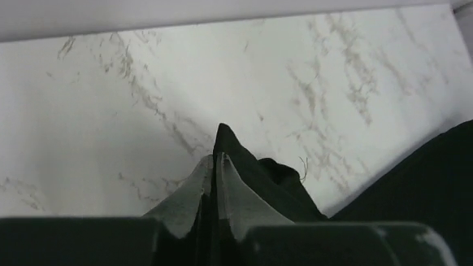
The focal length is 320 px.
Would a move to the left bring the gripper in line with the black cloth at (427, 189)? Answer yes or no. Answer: no
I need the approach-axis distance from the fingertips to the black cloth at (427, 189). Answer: 9.4 centimetres
